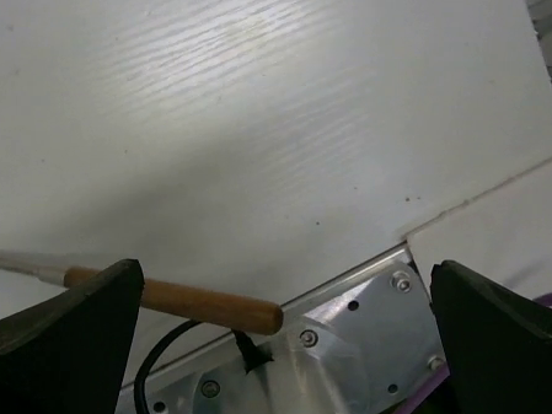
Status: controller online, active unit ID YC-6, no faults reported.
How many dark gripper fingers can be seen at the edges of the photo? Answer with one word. Two
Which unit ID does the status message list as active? YC-6
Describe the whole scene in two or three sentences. A whitish surface with a faint grain and a few dark specks fills most of the view. Near the bottom there is a silver metal plate with screws and holes, a black cable, and a tool with a brown wooden handle. Dark gripper fingers reach in from the lower left and lower right, and a bit of purple shows near the right one.
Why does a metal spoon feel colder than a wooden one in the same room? Metal conducts heat away from your hand faster than wood does.
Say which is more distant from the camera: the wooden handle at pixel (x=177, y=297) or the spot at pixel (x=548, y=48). spot at pixel (x=548, y=48)
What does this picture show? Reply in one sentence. It shows a pale surface with faint wood grain, seen from above, with a wooden-handled tool and a metal plate between two dark gripper fingers.
